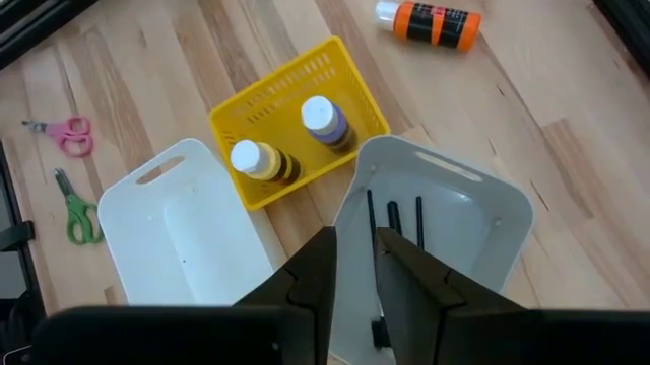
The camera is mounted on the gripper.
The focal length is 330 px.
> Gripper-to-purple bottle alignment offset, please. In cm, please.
left by 1.0 centimeters, up by 1.0 centimeters
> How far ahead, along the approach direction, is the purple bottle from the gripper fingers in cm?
approx. 16.1 centimeters
